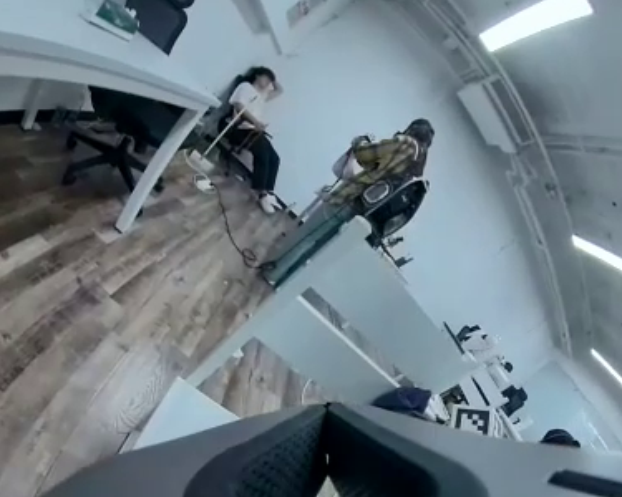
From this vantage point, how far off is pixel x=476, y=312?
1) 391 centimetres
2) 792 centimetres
1

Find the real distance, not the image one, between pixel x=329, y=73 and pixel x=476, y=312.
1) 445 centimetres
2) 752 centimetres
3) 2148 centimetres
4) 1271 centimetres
1

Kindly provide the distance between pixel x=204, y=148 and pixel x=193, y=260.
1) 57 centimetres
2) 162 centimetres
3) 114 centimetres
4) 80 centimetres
2

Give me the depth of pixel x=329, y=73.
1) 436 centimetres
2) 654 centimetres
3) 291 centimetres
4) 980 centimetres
3

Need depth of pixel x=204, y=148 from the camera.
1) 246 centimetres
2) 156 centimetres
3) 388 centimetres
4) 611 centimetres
1

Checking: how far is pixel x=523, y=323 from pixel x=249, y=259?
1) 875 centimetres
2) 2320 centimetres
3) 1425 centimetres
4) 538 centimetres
4

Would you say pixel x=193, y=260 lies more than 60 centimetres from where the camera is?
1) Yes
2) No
1

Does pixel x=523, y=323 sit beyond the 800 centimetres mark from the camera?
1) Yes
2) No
2

